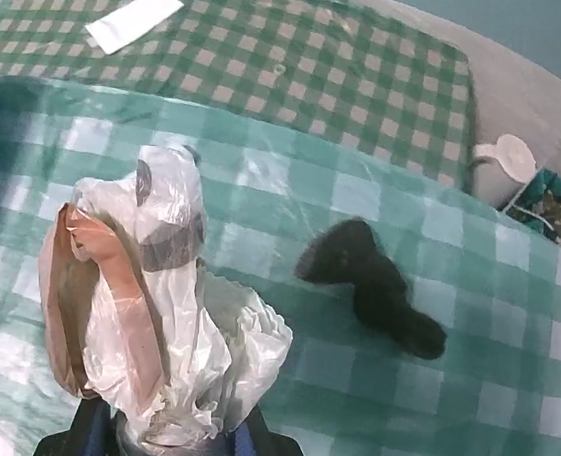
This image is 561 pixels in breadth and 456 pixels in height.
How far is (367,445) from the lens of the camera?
0.811ft

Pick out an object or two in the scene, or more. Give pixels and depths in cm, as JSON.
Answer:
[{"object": "checked tablecloth", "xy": [422, 414], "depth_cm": 25.8}]

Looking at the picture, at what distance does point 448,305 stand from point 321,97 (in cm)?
54.1

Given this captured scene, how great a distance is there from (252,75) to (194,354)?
0.721 metres

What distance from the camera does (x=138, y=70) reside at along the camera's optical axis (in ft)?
2.354

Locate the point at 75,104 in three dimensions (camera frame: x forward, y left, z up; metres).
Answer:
(0.307, 0.161, 0.108)

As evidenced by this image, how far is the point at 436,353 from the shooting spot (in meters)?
0.259

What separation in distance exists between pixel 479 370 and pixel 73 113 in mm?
371

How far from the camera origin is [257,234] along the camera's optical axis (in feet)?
0.938

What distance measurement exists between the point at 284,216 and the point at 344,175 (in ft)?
0.186

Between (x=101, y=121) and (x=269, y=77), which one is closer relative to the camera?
(x=101, y=121)

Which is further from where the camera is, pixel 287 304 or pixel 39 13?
pixel 39 13

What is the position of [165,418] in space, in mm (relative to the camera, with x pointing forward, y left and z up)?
(88, 26, -45)

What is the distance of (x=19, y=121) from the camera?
0.300 m

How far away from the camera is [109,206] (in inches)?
3.84

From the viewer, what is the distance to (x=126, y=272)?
9.2 centimetres

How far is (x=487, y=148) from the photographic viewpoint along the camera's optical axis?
2.903 ft

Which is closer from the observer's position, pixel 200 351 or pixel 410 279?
pixel 200 351
